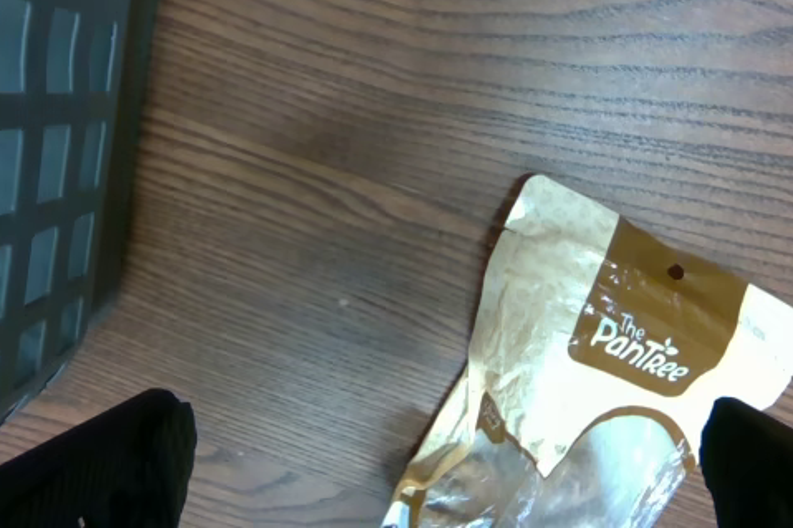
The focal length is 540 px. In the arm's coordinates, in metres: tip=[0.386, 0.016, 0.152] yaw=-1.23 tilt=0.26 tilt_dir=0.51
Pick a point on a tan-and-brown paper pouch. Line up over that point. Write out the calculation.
Tan-and-brown paper pouch: pixel (624, 335)
Spot straight below the gripper: (453, 238)
Error right in the image ≈ 0.074 m
Error up in the image ≈ -0.035 m
Image right, in the arm's axes = (cos(yaw), sin(yaw)) = (cos(-1.23), sin(-1.23)) = (0.334, -0.942)
Image up, in the arm's axes = (-sin(yaw), cos(yaw)) = (0.942, 0.334)
Move = error right × image right + error up × image up = 0.074 × (0.334, -0.942) + (-0.035) × (0.942, 0.334) = (-0.008, -0.081) m
Goal = tip + move = (0.386, 0.016) + (-0.008, -0.081) = (0.378, -0.065) m
Length of the move = √((-0.008)² + (-0.081)²) = 0.081 m
Lined up already (within 0.02 m)? 0.081 ≥ 0.02, so no
